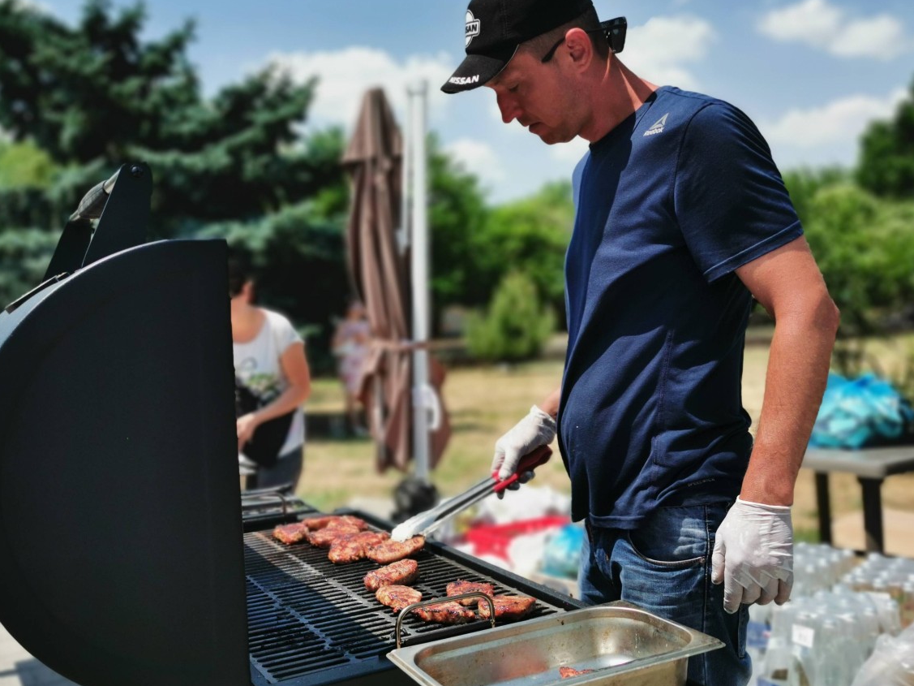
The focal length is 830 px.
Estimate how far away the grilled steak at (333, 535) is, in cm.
239.3
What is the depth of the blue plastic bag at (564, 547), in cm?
402.3
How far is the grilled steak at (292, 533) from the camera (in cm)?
245.1
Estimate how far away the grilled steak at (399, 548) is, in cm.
216.8
